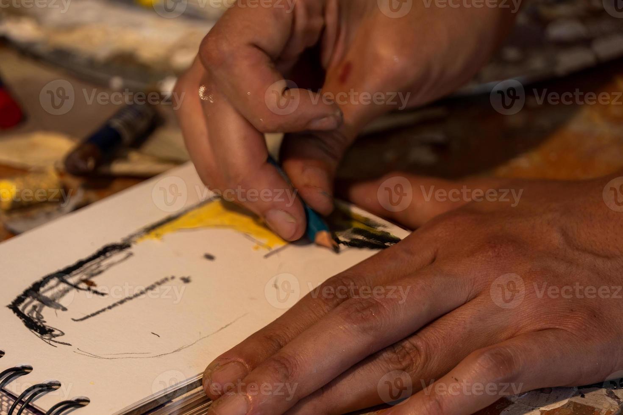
To fit around the blue colored pencil seen at x=312, y=221, the fingers should spread 0.3 inches.
The camera's distance to the blue colored pencil seen at x=312, y=221 comes out to 14.3 inches.
